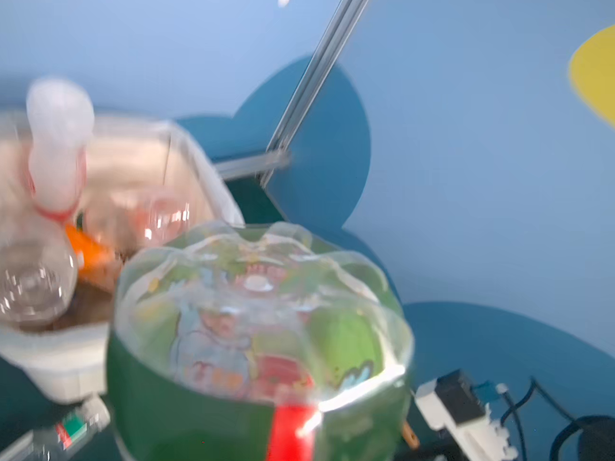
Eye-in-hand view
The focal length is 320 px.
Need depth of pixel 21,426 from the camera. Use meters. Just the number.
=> 0.350
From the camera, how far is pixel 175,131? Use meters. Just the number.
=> 0.366
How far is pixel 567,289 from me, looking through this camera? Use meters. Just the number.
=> 0.577
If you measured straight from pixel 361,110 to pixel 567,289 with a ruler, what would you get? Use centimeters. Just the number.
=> 43.6
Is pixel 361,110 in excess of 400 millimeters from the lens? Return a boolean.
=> True
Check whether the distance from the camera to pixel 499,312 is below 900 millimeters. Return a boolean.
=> True
